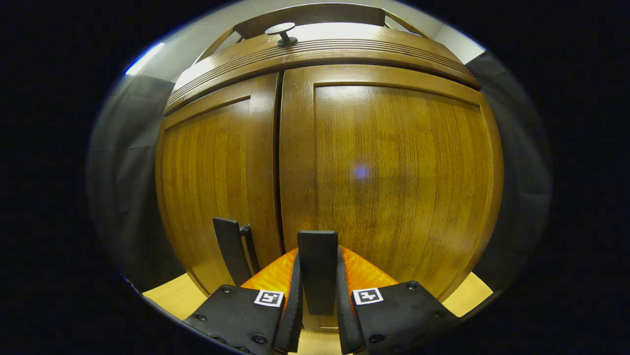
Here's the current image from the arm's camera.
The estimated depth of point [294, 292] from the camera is 7.0 centimetres.
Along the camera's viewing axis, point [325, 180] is 13.8 centimetres out.
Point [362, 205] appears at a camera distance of 13.5 centimetres.
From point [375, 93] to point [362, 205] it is 12.3 centimetres.
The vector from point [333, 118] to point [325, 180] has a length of 6.5 centimetres.
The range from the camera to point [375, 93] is 12.2 centimetres.
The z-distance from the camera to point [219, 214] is 16.5 centimetres.
